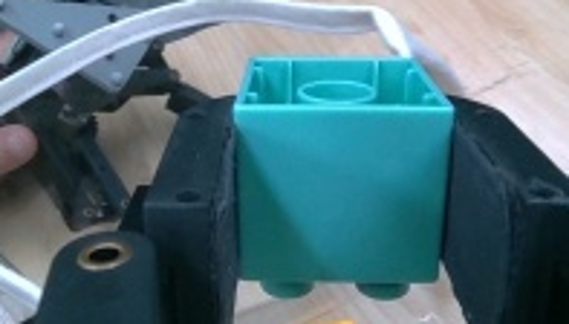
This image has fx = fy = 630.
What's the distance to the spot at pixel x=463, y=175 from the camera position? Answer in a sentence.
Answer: The spot at pixel x=463, y=175 is at a depth of 8.4cm.
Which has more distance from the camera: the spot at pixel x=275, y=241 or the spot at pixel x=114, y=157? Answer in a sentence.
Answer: Of the spot at pixel x=114, y=157 and the spot at pixel x=275, y=241, the one farther from the camera is the spot at pixel x=114, y=157.
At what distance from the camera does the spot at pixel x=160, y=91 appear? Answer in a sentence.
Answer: In camera coordinates, the spot at pixel x=160, y=91 has a depth of 39.5cm.
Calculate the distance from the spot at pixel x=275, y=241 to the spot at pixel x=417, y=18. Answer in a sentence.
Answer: Measured point to point, the spot at pixel x=275, y=241 and the spot at pixel x=417, y=18 are 40.6cm apart.
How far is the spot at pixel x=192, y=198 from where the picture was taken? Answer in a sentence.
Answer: From the viewpoint of this photo, the spot at pixel x=192, y=198 is 7.2cm away.
